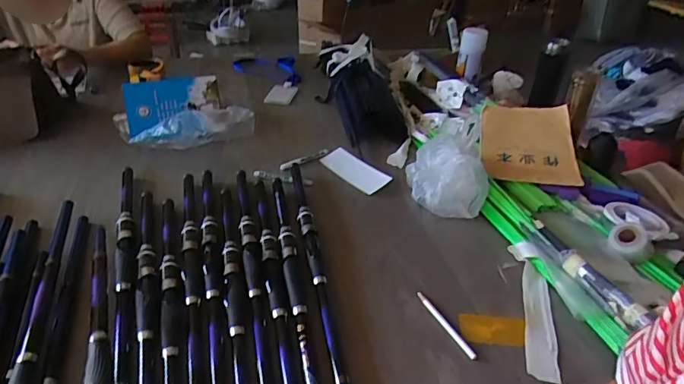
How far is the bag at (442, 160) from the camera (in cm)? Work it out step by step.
Opposite edges: (447, 118), (447, 218)
Physical size ≈ 19.8 cm
Size in the image = 218 - 118 = 100 px
Focal length ≈ 480 px
Depth = focal length * physical size / size in the image = 480 * 19.8 / 100 = 95.0 cm
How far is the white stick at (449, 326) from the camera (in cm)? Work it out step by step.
Opposite edges: (417, 292), (476, 359)
Physical size ≈ 12.5 cm
Size in the image = sqrt((476 - 417)^2 + (359 - 292)^2) = 89 px
Depth = focal length * physical size / size in the image = 480 * 12.5 / 89 = 67.4 cm
